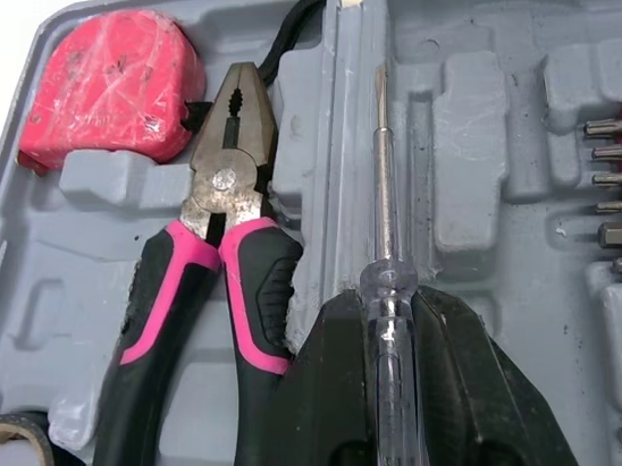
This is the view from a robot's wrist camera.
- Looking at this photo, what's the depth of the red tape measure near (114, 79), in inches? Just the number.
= 6.0
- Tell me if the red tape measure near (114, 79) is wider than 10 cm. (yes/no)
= No.
